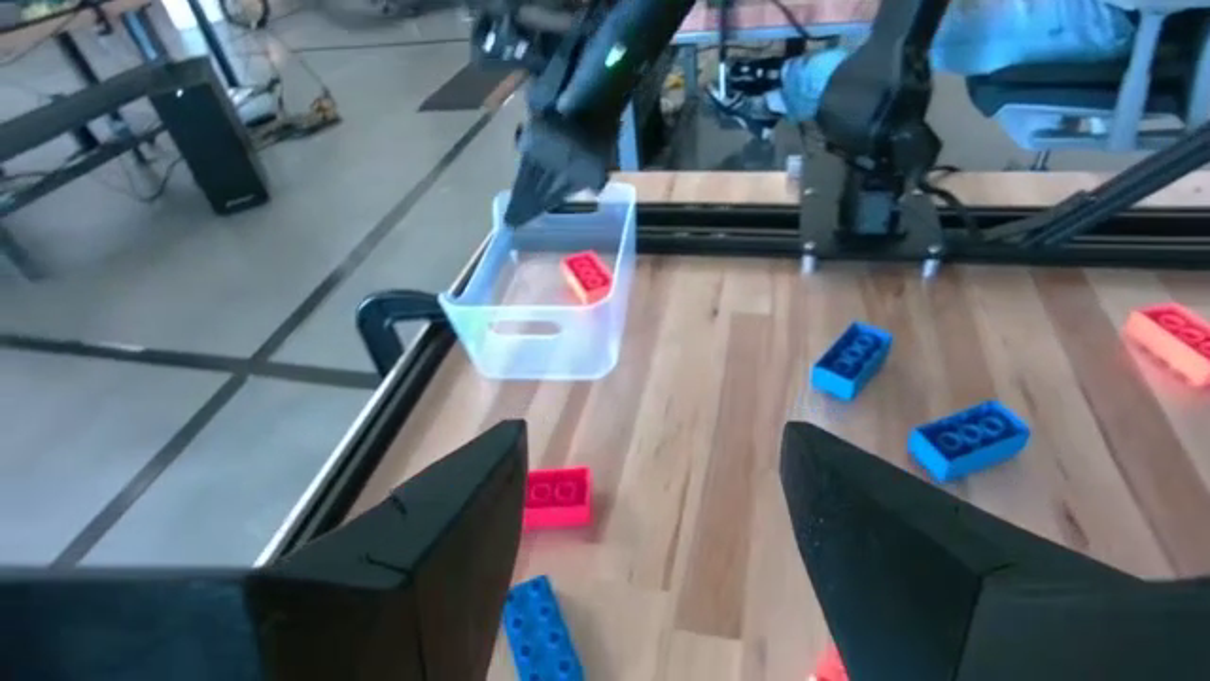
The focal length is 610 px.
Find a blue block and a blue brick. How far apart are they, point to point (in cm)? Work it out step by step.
Blue block: pixel (543, 651), depth ≈ 32.1 cm
Blue brick: pixel (846, 367), depth ≈ 45.1 cm
Gap in the image plane ≈ 25.4 cm
Depth gap = 45.1 - 32.1 = 13.0 cm
Straight-line distance = sqrt(gap in the image plane^2 + depth gap^2) = sqrt(25.4^2 + 13.0^2) = 28.5 cm
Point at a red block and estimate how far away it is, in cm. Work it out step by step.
Location: (560, 485)
Edge pixels: (556, 470), (556, 526)
Span in pixels = 526 - 470 = 56 px
Actual span ≈ 3.6 cm
Depth = focal length * actual span / span in pixels = 610 * 3.6 / 56 = 39.2 cm
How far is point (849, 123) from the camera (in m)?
0.483
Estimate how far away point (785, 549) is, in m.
0.370
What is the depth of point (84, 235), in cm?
294.3
